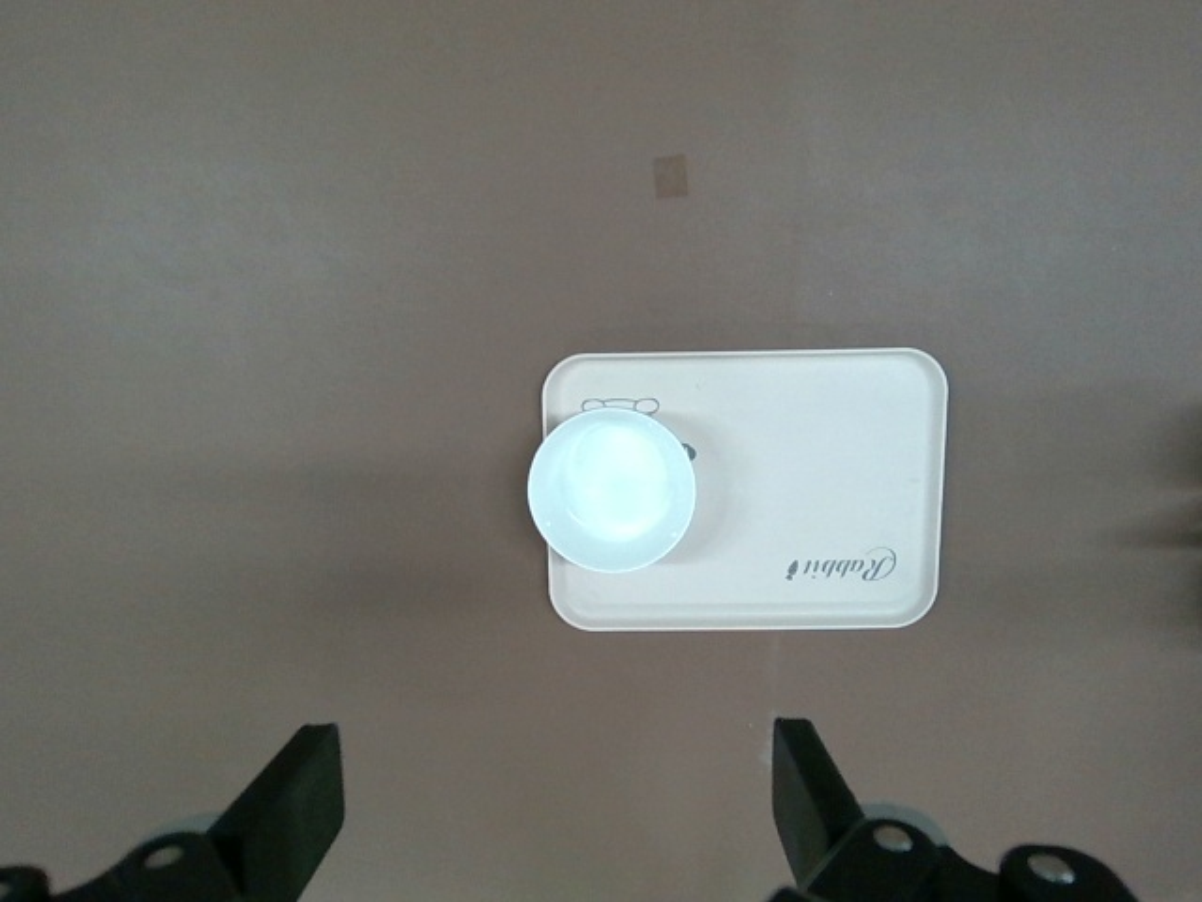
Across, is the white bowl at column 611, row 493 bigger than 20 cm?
no

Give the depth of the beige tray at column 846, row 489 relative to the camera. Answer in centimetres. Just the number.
56.4

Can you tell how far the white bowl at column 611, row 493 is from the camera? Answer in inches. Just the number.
21.8

